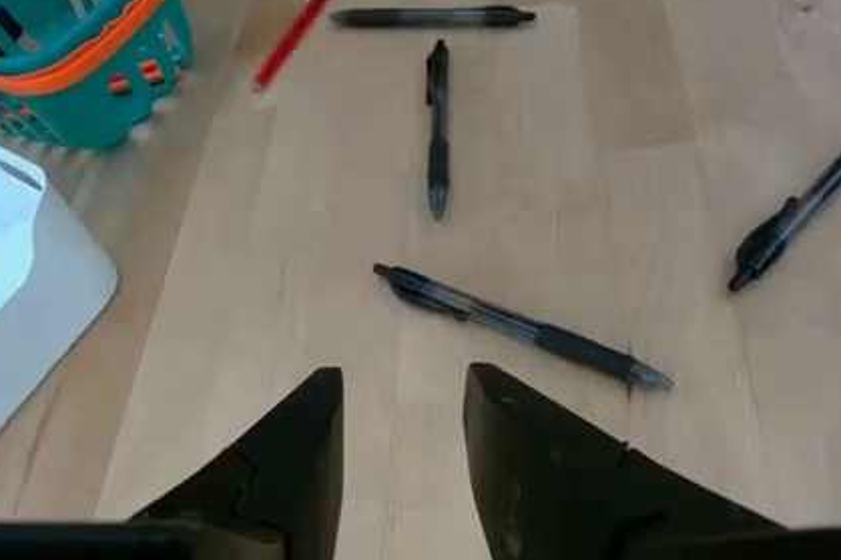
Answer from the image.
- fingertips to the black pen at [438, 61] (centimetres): 33
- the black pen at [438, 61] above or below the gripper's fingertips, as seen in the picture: above
